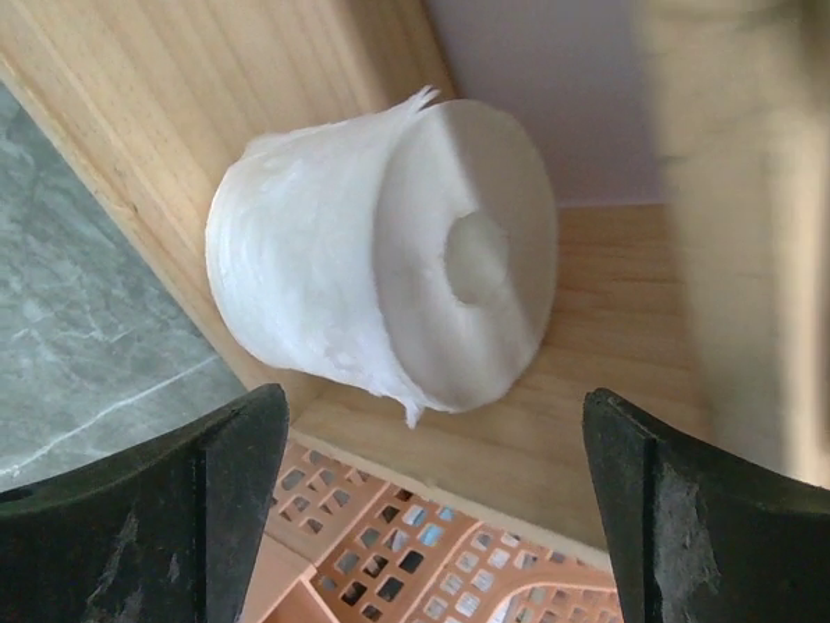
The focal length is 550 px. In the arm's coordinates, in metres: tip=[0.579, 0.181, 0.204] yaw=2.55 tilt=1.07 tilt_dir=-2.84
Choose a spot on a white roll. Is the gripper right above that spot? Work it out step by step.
White roll: at (376, 264)
Going straight down, the gripper lands at: (444, 392)
Gap right in the picture: about 0.000 m
Gap up in the picture: about 0.034 m
Picture right, in the arm's axes = (cos(yaw), sin(yaw)) = (cos(2.55), sin(2.55)) = (-0.830, 0.558)
Picture up, in the arm's axes = (-sin(yaw), cos(yaw)) = (-0.558, -0.830)
Move = gap right * picture right + gap up * picture up = 0.000 * (-0.830, 0.558) + 0.034 * (-0.558, -0.830) = (-0.019, -0.028) m
Goal = tip + move = (0.579, 0.181) + (-0.019, -0.028) = (0.560, 0.153) m
Length of the move = sqrt((-0.019)^2 + (-0.028)^2) = 0.034 m
Lined up (within 0.02 m)? 0.034 >= 0.02, so no
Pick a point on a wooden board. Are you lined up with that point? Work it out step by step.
Wooden board: at (550, 432)
Going straight down, the gripper lands at: (444, 392)
Gap right in the picture: about 0.062 m
Gap up in the picture: about -0.028 m
Picture right, in the arm's axes = (cos(yaw), sin(yaw)) = (cos(2.55), sin(2.55)) = (-0.830, 0.558)
Picture up, in the arm's axes = (-sin(yaw), cos(yaw)) = (-0.558, -0.830)
Move = gap right * picture right + gap up * picture up = 0.062 * (-0.830, 0.558) + (-0.028) * (-0.558, -0.830) = (-0.036, 0.058) m
Goal = tip + move = (0.579, 0.181) + (-0.036, 0.058) = (0.543, 0.239) m
Length of the move = sqrt((-0.036)^2 + 0.058^2) = 0.068 m
Lined up (within 0.02 m)? 0.068 >= 0.02, so no
